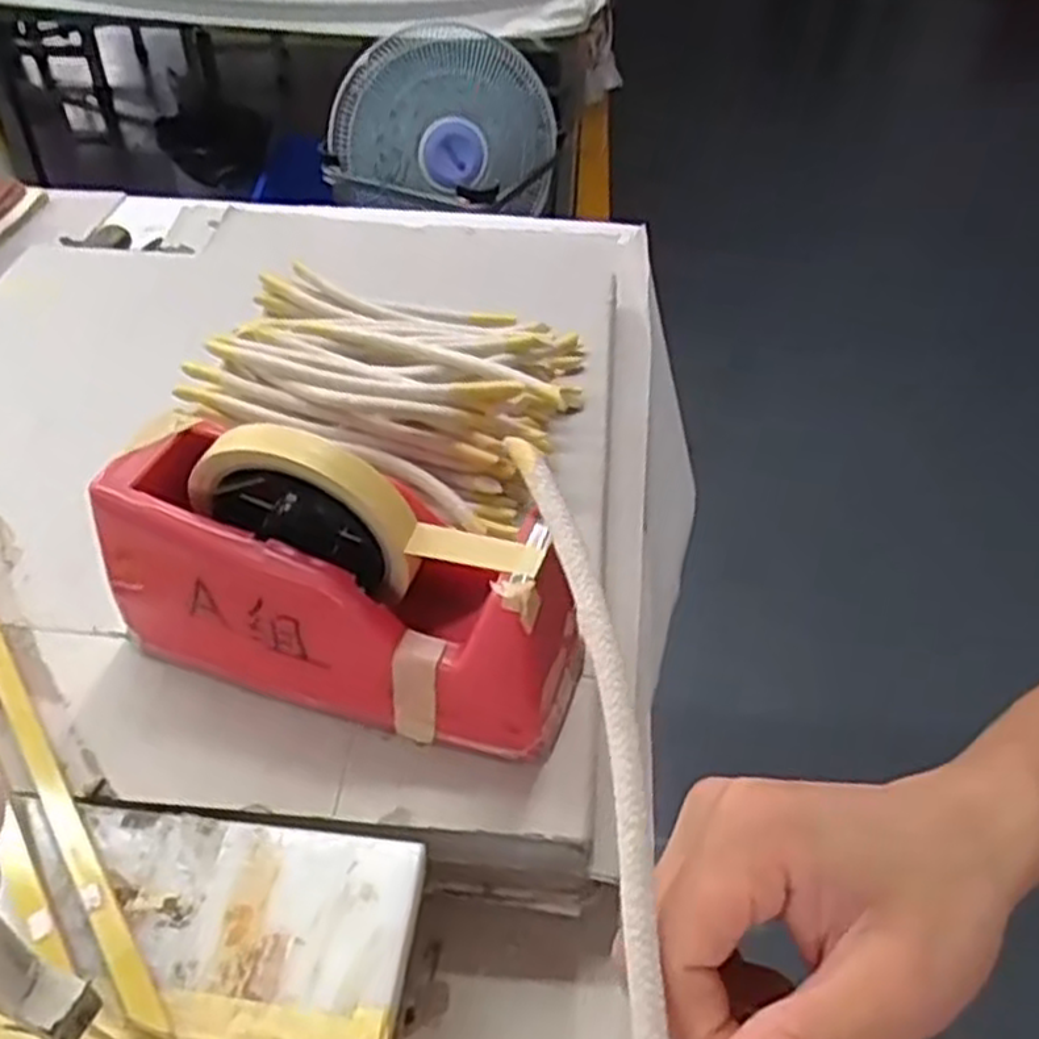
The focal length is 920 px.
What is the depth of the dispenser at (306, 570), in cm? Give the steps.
Edge pixels: (88, 494), (584, 660)
Actual size ≈ 21.9 cm
Size in the image = √((584 - 88)² + (660 - 494)²) = 523 px
Depth = focal length · actual size / size in the image = 920 · 21.9 / 523 = 38.5 cm
